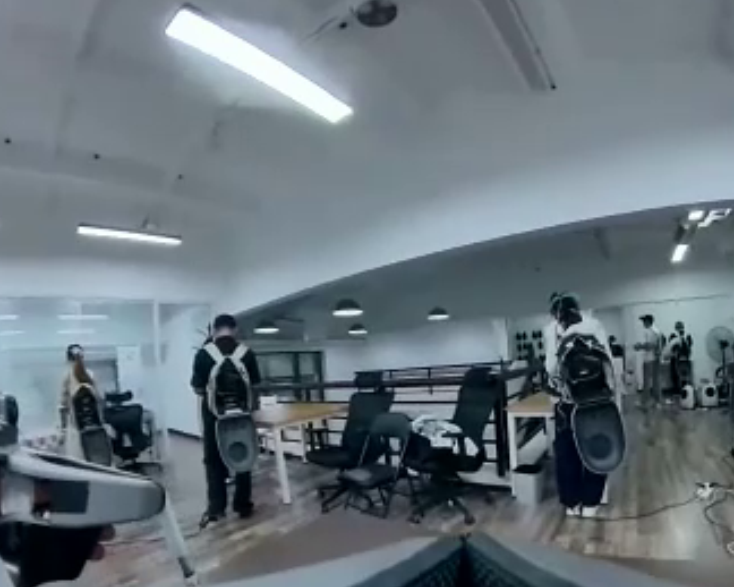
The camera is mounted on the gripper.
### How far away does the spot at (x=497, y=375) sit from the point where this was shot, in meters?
2.483 meters

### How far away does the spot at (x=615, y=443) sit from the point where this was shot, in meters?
1.504 meters

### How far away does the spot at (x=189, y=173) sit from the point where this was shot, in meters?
4.292 meters

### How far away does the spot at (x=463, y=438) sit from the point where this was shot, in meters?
2.074 meters

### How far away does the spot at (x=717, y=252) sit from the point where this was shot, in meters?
3.332 meters

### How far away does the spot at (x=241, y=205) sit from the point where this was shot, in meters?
5.191 meters

